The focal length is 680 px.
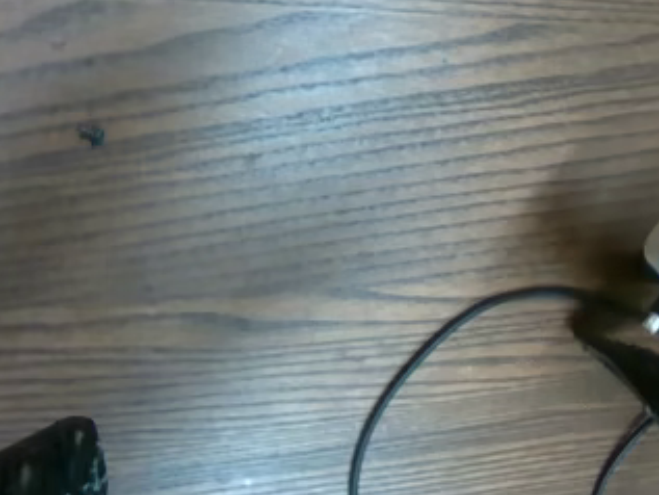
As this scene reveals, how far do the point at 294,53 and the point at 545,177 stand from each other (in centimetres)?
13.0

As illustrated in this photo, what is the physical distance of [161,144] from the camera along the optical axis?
0.285m

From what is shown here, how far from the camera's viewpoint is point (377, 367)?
1.036 feet

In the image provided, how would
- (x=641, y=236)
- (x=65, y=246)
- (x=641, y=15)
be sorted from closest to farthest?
(x=65, y=246), (x=641, y=15), (x=641, y=236)

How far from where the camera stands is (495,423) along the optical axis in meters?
0.331

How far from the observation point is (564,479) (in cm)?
34.4

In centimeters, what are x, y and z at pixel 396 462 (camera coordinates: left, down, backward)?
(-3.3, 10.3, -32.6)

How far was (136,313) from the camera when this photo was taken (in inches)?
11.61

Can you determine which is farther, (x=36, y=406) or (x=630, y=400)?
(x=630, y=400)

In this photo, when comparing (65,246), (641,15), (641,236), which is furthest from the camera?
(641,236)

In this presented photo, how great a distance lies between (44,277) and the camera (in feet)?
0.941

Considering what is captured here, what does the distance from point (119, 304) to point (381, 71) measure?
0.146 metres

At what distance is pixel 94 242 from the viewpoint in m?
0.287

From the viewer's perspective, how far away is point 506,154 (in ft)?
1.012

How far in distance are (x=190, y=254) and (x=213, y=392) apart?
0.061 meters

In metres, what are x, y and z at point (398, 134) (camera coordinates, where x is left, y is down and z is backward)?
(-0.031, -0.050, -0.299)

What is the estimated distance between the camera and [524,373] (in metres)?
0.329

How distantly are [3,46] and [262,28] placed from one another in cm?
9.5

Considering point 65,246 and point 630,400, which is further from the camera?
point 630,400

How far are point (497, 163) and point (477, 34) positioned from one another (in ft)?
0.196

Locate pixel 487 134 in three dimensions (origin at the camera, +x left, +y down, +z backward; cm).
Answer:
(-7.3, -5.3, -30.5)

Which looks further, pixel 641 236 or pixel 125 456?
pixel 641 236

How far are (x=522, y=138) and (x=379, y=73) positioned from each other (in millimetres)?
75
